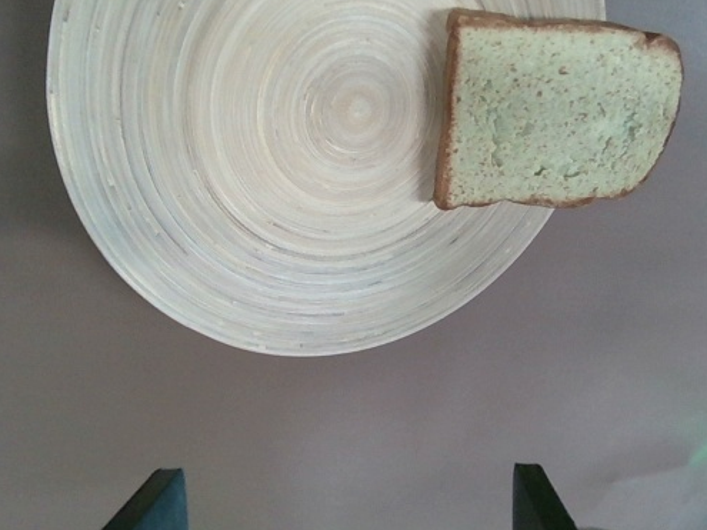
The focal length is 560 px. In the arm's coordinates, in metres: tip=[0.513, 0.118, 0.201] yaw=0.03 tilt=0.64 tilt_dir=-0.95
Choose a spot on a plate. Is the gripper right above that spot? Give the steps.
Plate: at (244, 72)
Spot straight below the gripper: (234, 199)
Offset right in the image ~ 0.018 m
Offset up in the image ~ 0.066 m
Image right, in the arm's axes = (cos(yaw), sin(yaw)) = (cos(0.03), sin(0.03)) = (1.000, 0.030)
Image up, in the arm's axes = (-sin(yaw), cos(yaw)) = (-0.030, 1.000)
Move = offset right * image right + offset up * image up = 0.018 * (1.000, 0.030) + 0.066 * (-0.030, 1.000) = (0.016, 0.067) m
Target = tip + move = (0.513, 0.118) + (0.016, 0.067) = (0.529, 0.185) m
Length of the move = sqrt(0.016**2 + 0.067**2) = 0.069 m
Lined up (within 0.02 m)? 0.069 >= 0.02, so no
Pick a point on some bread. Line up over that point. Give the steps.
Bread: at (559, 119)
Spot straight below the gripper: (234, 199)
Offset right in the image ~ 0.189 m
Offset up in the image ~ 0.027 m
Image right, in the arm's axes = (cos(yaw), sin(yaw)) = (cos(0.03), sin(0.03)) = (1.000, 0.030)
Image up, in the arm's axes = (-sin(yaw), cos(yaw)) = (-0.030, 1.000)
Move = offset right * image right + offset up * image up = 0.189 * (1.000, 0.030) + 0.027 * (-0.030, 1.000) = (0.188, 0.033) m
Target = tip + move = (0.513, 0.118) + (0.188, 0.033) = (0.701, 0.151) m
Length of the move = sqrt(0.188**2 + 0.033**2) = 0.191 m
Lined up before moving (within 0.02 m)? 0.191 >= 0.02, so no
